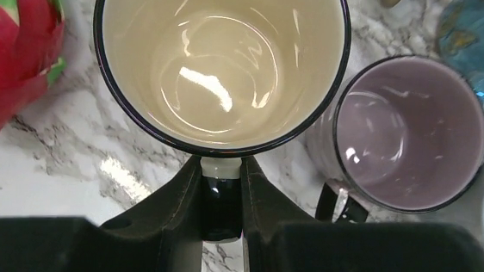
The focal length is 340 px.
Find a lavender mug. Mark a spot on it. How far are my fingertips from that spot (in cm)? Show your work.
Where the fingertips would meet: at (223, 162), depth ≈ 14.9 cm
Lavender mug: at (401, 136), depth ≈ 26.4 cm
Forward = object depth − fingertip depth = 26.4 − 14.9 = 11.5 cm
Right of the fingertips ≈ 13.5 cm
Down from the fingertips ≈ -0.5 cm
Distance = √(forward² + right² + down²) = √(11.5² + 13.5² + (-0.5)²) = 17.7 cm
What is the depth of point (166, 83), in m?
0.145
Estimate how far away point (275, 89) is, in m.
0.149
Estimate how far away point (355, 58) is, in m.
0.276
